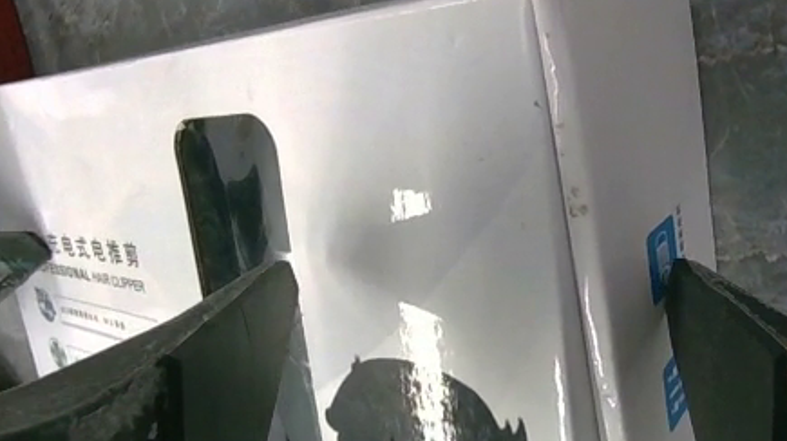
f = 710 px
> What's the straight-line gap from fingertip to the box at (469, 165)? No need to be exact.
0.03 meters, roughly.
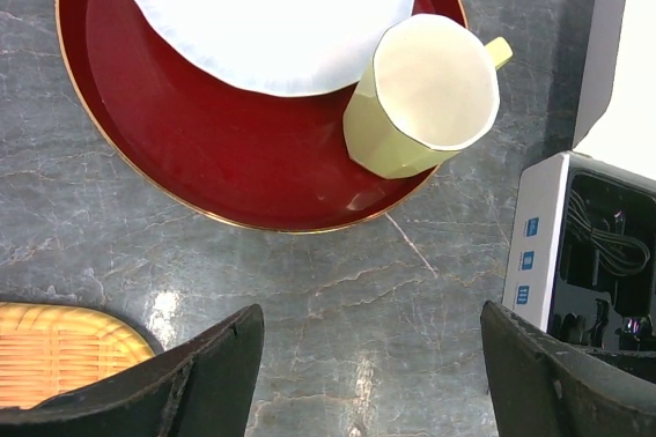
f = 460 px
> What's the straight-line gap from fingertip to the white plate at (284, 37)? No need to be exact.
0.26 meters, roughly.
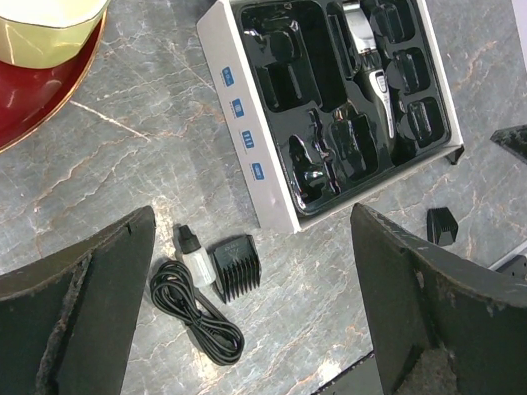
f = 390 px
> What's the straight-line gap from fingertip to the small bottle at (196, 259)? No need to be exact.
0.20 meters, roughly.
